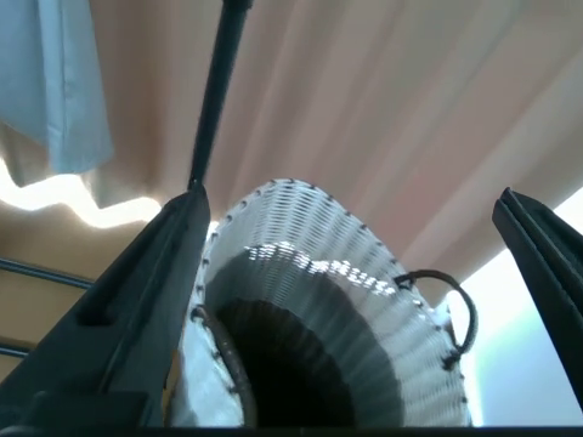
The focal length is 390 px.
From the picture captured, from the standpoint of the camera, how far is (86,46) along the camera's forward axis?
21.73 inches

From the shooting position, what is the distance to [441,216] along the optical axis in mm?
891

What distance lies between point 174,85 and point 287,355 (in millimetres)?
556

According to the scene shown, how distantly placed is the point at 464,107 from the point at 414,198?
235mm

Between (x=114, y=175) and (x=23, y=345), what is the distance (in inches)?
14.49

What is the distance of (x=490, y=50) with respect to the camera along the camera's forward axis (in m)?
0.604

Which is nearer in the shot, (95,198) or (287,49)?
(287,49)

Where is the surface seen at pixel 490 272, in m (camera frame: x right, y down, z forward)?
(0.485, 0.132, 0.920)

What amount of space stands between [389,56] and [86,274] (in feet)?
2.391

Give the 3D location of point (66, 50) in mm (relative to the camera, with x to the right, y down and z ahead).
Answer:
(-287, -216, 529)

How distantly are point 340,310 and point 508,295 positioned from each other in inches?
17.50

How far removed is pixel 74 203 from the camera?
934mm

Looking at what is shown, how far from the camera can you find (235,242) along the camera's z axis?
0.608 meters

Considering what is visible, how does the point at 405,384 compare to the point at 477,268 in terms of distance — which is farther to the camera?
the point at 477,268

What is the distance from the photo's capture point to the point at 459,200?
0.849 meters

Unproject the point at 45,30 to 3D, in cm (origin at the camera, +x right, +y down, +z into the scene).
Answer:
(-29.5, -22.6, 50.0)

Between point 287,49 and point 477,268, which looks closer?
point 287,49

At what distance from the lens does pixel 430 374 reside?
0.572 metres

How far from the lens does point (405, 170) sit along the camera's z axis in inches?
31.50

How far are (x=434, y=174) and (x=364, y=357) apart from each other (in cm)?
39.4

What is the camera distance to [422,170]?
31.29 inches
